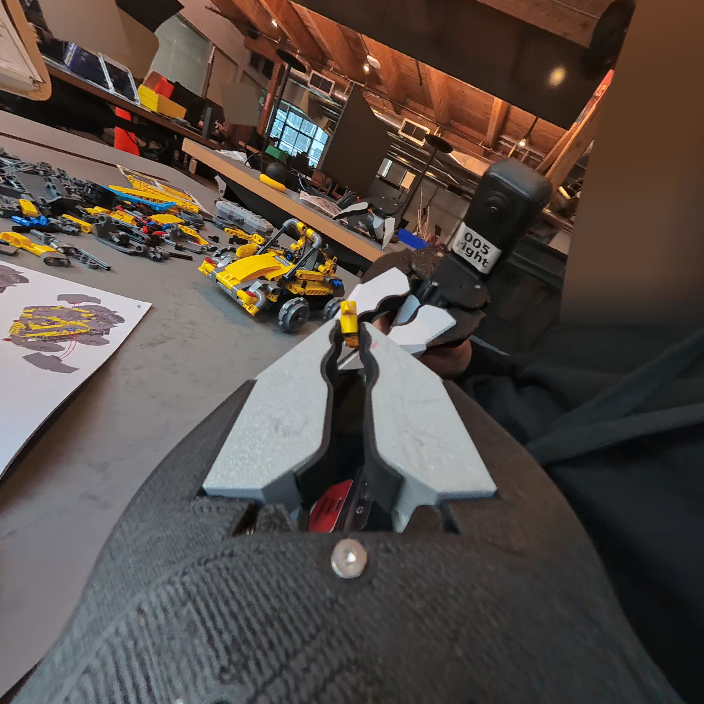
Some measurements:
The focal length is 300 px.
What's the distance from my viewpoint to the surface at (366, 3)?
A: 488.1 cm
B: 331.3 cm
B
I want the one farther from the camera, the surface at (398, 411) or the surface at (456, 269).
A: the surface at (456, 269)
B: the surface at (398, 411)
A
What distance separates the surface at (576, 407) from the camera?
A: 37.1 cm
B: 21.5 cm
B
which one is more distant the surface at (75, 92) or the surface at (57, 613)
A: the surface at (75, 92)
B: the surface at (57, 613)
A
The surface at (576, 407) and the surface at (398, 411): distance?
A: 32.0 cm
B: 20.2 cm
B
camera to the surface at (38, 403) distance pls
A: 8.3 cm
B: 5.5 cm
C: 19.0 cm
D: 12.6 cm
D
Calculate the distance from the surface at (57, 613) to the surface at (366, 3).
A: 513.8 cm
B: 321.6 cm
A
